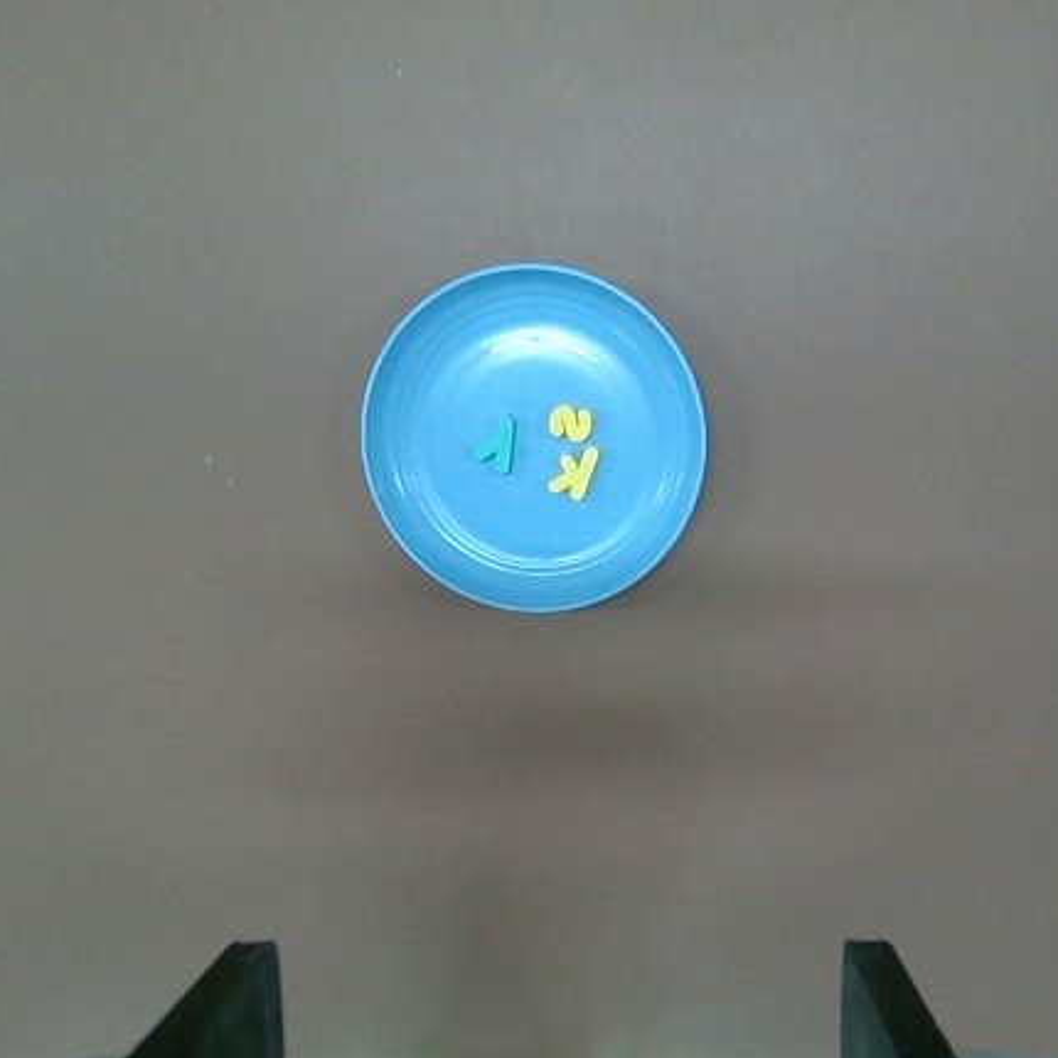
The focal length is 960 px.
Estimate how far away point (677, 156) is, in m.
0.527
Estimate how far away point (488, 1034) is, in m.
0.680
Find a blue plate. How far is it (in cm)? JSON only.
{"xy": [532, 424], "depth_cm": 56.0}
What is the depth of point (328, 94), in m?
0.522
